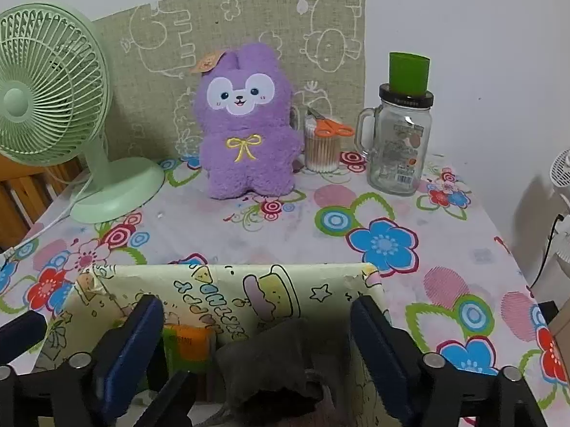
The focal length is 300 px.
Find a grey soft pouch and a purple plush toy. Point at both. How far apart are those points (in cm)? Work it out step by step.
Grey soft pouch: pixel (277, 374), depth: about 14.2 cm
Purple plush toy: pixel (244, 122), depth: about 35.8 cm
Difference across the image: about 20.5 cm
Depth difference = 35.8 - 14.2 = 21.6 cm
Straight-line distance = sqrt(difference across the image^2 + depth difference^2) = sqrt(20.5^2 + 21.6^2) = 29.8 cm
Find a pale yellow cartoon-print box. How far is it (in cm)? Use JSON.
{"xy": [229, 282], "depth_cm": 17.6}
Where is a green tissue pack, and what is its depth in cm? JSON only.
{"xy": [185, 346], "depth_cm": 17.7}
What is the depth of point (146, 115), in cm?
47.7
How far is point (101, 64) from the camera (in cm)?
25.6
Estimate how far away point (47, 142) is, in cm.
28.2
